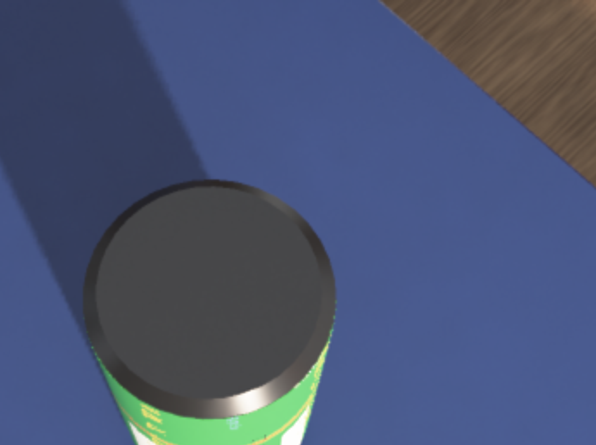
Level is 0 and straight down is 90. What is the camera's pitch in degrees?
67°
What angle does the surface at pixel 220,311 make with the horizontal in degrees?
0°
